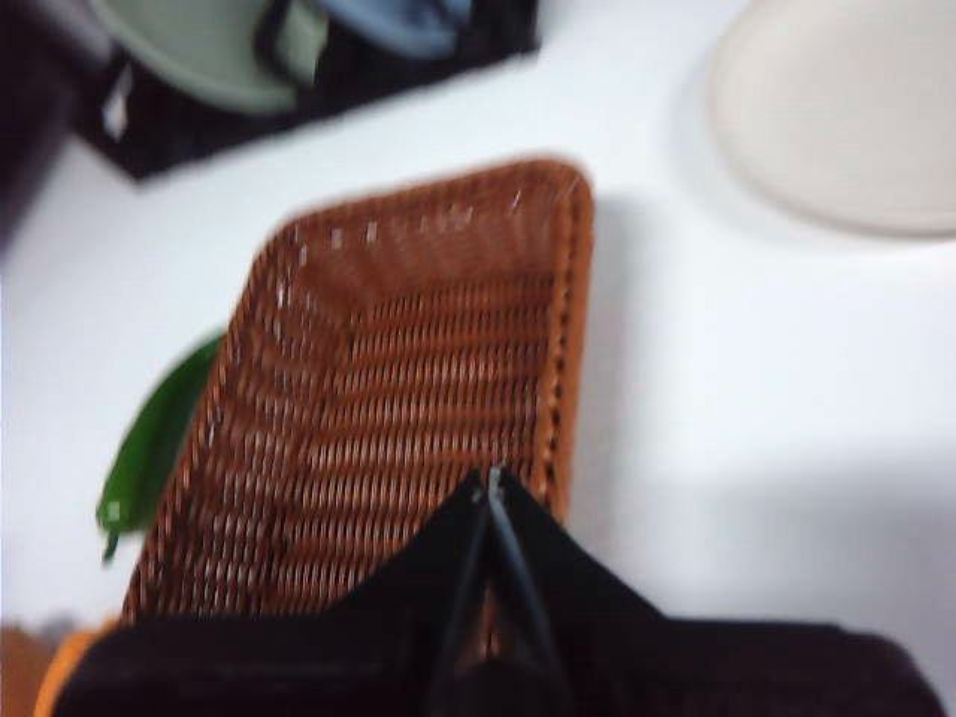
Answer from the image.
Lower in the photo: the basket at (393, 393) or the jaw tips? In the photo, the jaw tips appear lower than the basket at (393, 393).
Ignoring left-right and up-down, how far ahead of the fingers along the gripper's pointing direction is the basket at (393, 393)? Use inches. The gripper's remaining advance to be level with the basket at (393, 393) is 8.4 inches.
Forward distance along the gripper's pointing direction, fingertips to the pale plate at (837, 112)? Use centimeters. Projected onto the approach axis, the distance from the fingertips to the pale plate at (837, 112) comes to 23.5 centimeters.
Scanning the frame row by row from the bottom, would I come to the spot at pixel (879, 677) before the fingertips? Yes.
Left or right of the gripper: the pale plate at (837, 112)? To bring the tool in line with the pale plate at (837, 112), nudge it right.
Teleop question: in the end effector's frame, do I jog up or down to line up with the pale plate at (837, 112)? In the tool frame, pointing straight at the pale plate at (837, 112) requires the gripper to move up.
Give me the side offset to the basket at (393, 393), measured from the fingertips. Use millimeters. To line the gripper up with the basket at (393, 393), it needs to move 50 millimeters to the left.
